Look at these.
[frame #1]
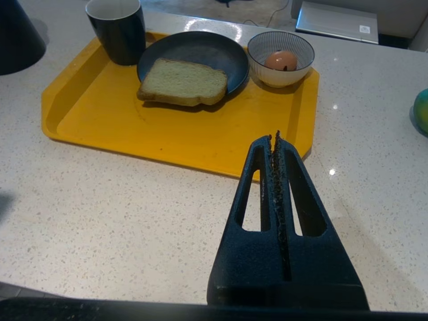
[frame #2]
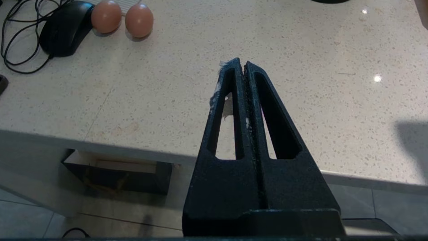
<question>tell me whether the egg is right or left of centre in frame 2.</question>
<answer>left</answer>
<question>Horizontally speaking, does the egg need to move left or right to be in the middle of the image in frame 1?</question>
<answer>left</answer>
